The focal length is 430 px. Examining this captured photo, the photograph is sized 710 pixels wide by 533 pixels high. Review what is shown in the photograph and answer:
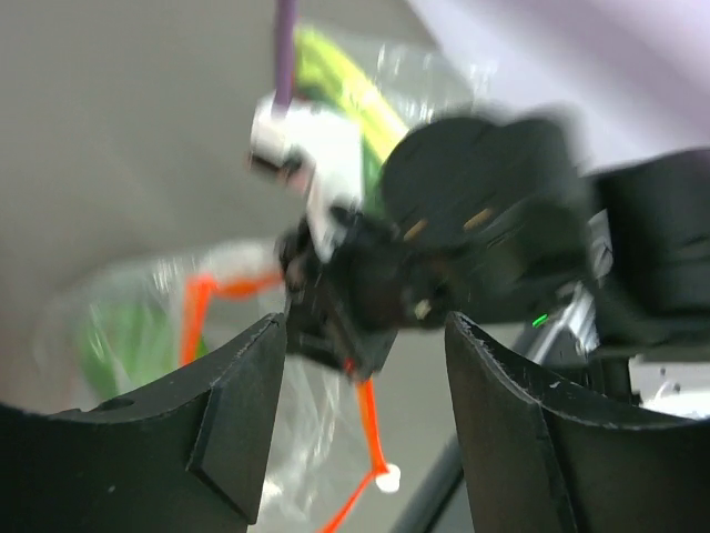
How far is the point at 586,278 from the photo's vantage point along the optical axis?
0.164 metres

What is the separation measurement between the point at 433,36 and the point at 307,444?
61.9cm

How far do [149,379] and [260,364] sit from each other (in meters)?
0.288

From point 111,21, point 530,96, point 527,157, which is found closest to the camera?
point 527,157

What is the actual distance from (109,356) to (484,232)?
0.328m

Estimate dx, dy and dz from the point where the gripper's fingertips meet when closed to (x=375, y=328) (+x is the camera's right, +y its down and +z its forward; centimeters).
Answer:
(0.7, 1.5, 9.4)

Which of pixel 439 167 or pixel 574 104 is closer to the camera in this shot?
pixel 439 167

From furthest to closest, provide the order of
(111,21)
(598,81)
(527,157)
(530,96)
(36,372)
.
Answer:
1. (530,96)
2. (598,81)
3. (111,21)
4. (36,372)
5. (527,157)

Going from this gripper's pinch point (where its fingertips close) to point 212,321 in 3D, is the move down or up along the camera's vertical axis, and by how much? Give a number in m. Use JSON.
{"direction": "down", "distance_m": 0.030}

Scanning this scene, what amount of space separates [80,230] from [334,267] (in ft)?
0.831

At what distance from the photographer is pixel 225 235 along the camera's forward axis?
0.419m

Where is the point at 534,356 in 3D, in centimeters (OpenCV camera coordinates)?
(23.8, 12.3, 59.3)

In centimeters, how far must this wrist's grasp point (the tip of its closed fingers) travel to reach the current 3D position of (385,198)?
4.6

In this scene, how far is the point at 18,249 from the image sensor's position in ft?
1.086

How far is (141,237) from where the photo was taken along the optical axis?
37.9cm

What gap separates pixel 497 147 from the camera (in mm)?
142

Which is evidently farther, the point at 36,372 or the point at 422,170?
the point at 36,372

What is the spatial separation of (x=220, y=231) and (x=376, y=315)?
239 millimetres

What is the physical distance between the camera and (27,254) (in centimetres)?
33.3

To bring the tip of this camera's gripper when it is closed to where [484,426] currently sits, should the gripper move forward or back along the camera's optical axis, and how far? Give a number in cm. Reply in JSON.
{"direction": "back", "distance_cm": 5.1}

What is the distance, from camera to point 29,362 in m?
0.316

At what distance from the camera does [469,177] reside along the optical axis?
144 millimetres

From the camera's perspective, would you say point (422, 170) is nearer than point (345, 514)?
Yes

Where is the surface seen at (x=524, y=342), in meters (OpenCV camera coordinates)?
(0.225, 0.103, 0.594)

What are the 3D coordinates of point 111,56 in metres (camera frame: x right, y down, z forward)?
(-0.237, -0.201, 0.408)

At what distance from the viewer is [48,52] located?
1.246 ft

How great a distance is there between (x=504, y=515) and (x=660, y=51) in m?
0.674
